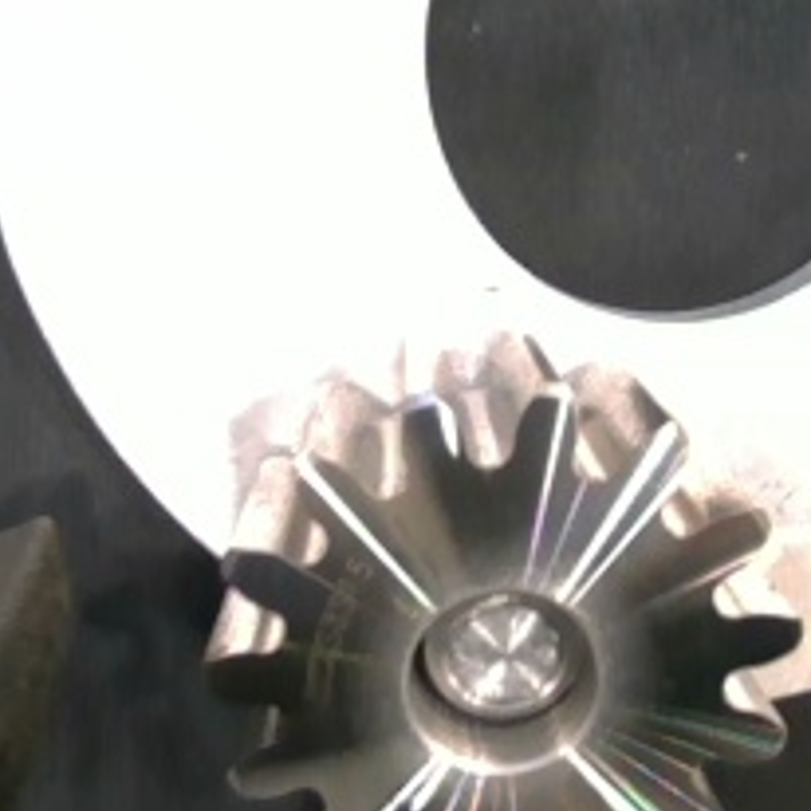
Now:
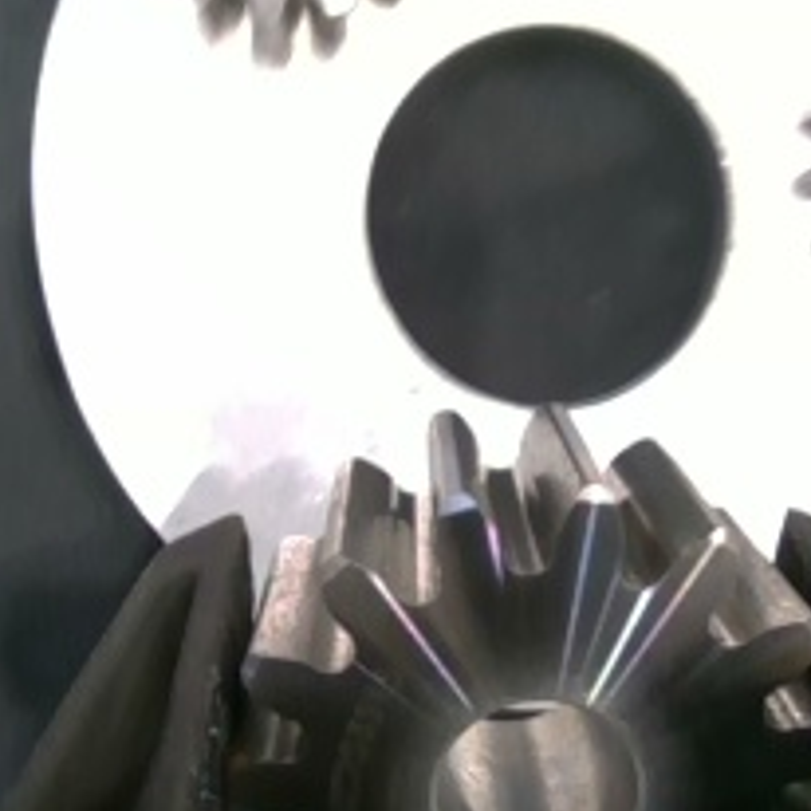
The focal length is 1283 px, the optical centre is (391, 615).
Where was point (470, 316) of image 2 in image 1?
[563, 182]
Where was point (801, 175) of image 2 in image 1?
out of view
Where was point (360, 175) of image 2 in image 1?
out of view
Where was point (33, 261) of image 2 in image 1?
out of view
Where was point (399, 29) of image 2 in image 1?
out of view
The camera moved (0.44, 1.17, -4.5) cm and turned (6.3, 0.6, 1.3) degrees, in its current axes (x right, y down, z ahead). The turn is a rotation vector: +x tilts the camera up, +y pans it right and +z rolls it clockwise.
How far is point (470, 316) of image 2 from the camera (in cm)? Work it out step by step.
In image 1: (563, 182)
Lens distortion: small
Without the rotation = (563, 182) rotated by (-6.3, -0.6, -1.3) degrees = (536, 331)
Disparity in x = 536 - 470 = 66 px
Pixels from centre = 536 - 391 = 145 px
Depth = (focal length * move right - pixels from centre * move ahead) / disparity = (1283 * 0.44 - 145 * (-4.5)) / 66 = (564.52 - (-652.5)) / 66 = 1217.02 / 66 = 18.4 cm
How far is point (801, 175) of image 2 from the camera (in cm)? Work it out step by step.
In image 1: out of view, so can't triangulate
Estimated depth: about 16.9 cm
